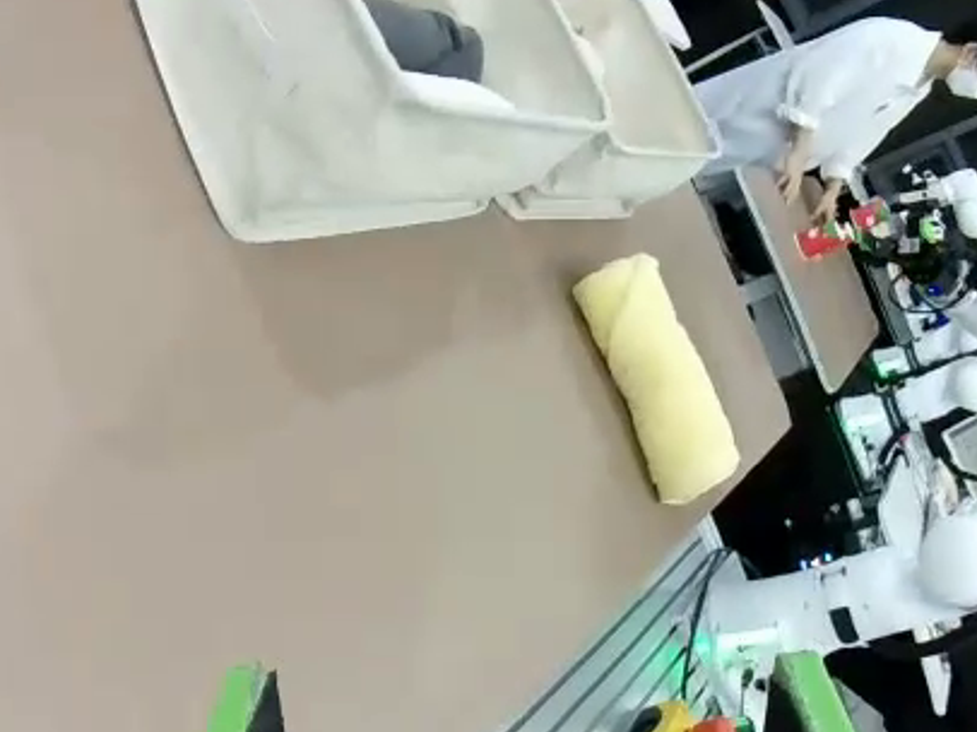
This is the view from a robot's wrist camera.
In reality, the yellow towel at (684,432) is 2.9 inches wide.
In camera coordinates, the yellow towel at (684,432) has a depth of 28.6 inches.
The longest measurement of the yellow towel at (684,432) is around 8.2 inches.
